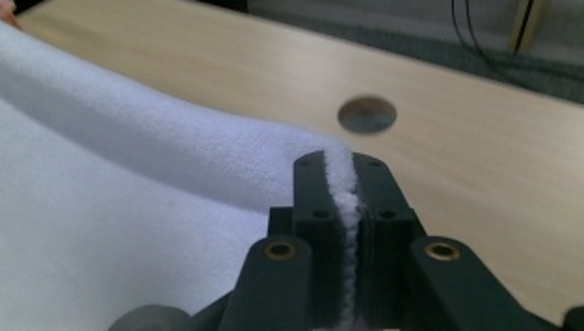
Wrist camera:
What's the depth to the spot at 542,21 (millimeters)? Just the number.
1408
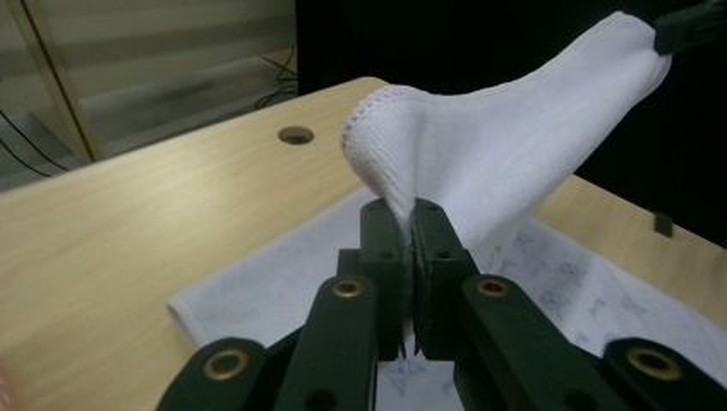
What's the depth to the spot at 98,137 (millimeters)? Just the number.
1473
